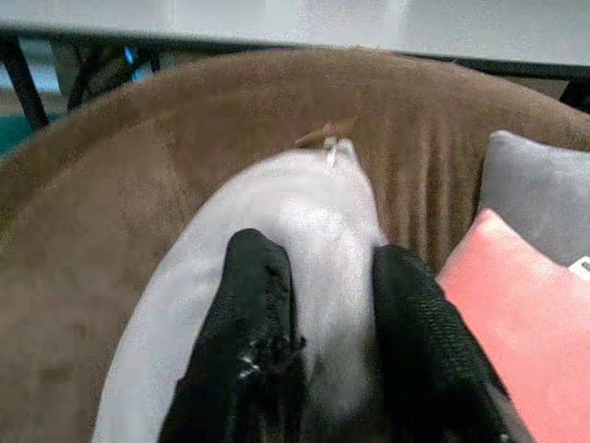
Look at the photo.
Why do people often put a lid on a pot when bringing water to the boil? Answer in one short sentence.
A lid keeps heat in, so the water boils sooner.
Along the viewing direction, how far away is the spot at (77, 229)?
around 34.3 cm
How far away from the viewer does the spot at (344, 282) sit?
around 7.4 cm
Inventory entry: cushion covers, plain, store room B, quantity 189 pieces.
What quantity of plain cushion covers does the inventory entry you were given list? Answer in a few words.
189 pieces
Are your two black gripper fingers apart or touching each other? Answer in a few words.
Apart, with a gap between them.
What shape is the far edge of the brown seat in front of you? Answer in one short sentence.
The far edge of the brown seat is a broad, rounded curve.
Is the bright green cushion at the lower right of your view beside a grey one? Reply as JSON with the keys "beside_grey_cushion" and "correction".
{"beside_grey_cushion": true, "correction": "The cushion at the lower right is pink, not bright green."}
